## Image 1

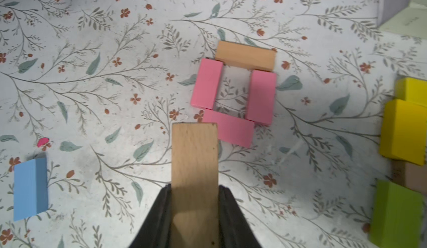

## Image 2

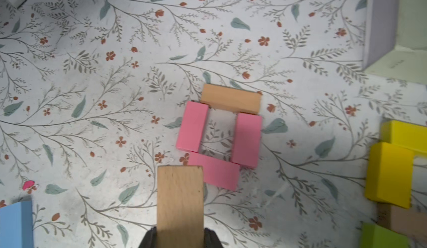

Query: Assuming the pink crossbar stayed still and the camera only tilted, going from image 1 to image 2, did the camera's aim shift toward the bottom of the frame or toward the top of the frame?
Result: Toward the top of the frame
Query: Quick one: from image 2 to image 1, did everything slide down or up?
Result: Up
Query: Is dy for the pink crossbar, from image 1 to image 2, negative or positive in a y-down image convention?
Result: Positive
